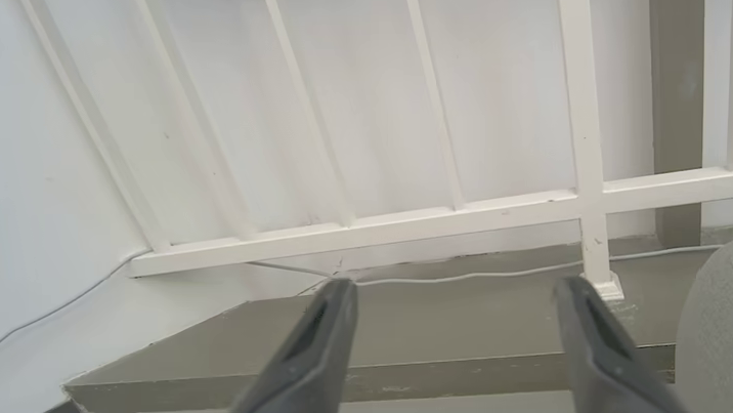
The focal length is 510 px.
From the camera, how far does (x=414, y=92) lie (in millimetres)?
972

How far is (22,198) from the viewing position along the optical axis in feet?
2.973

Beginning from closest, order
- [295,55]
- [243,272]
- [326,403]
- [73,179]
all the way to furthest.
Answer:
[326,403]
[295,55]
[73,179]
[243,272]

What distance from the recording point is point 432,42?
0.931m

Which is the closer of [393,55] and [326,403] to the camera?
[326,403]

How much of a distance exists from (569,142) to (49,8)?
901 millimetres

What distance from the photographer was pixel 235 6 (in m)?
1.003

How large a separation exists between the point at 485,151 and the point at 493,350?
42.4 centimetres

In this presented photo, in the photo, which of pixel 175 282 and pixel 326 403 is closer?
pixel 326 403

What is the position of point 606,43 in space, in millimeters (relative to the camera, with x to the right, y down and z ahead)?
(419, -286, 848)

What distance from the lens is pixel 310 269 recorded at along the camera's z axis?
109.4cm

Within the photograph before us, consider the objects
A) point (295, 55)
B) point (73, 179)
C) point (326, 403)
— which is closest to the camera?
point (326, 403)

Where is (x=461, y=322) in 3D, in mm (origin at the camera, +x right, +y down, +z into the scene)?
(158, 194, 809)

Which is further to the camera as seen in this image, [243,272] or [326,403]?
[243,272]

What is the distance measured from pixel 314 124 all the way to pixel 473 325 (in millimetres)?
402

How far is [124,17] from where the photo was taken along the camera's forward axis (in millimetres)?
918

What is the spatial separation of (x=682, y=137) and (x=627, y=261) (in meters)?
0.232

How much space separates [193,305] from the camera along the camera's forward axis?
1.080 meters

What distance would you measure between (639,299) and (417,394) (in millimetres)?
379

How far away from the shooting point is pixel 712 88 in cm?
77.0

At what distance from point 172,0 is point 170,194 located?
0.347 meters

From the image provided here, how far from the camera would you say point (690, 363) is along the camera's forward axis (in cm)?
39.8

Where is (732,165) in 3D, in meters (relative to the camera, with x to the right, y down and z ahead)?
(0.506, -0.060, 0.632)
